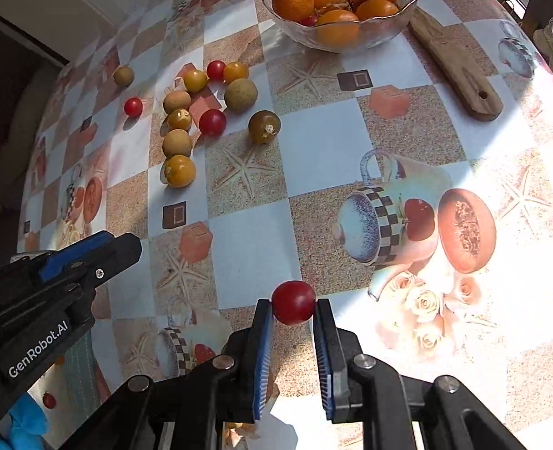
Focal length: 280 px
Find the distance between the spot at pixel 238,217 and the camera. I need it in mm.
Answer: 197mm
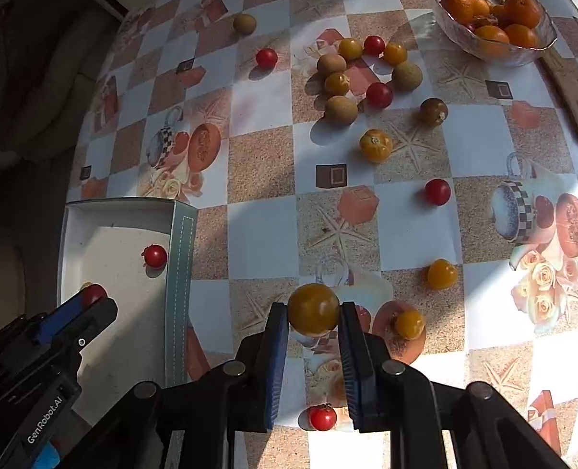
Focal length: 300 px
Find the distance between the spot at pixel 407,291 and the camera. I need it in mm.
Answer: 201mm
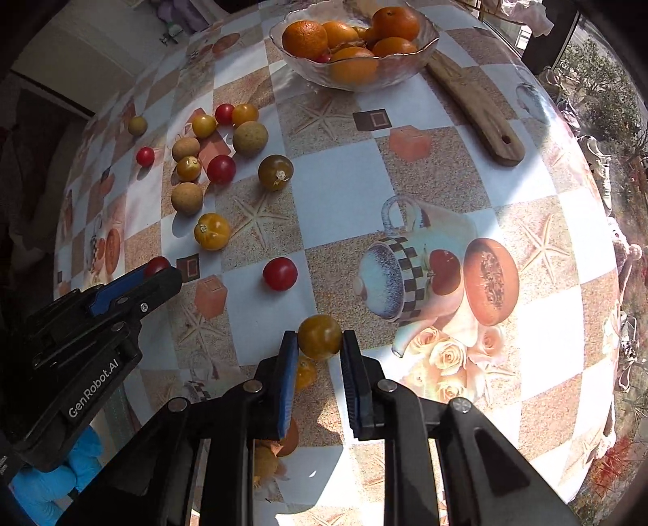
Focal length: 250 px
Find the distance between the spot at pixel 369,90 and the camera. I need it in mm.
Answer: 151mm
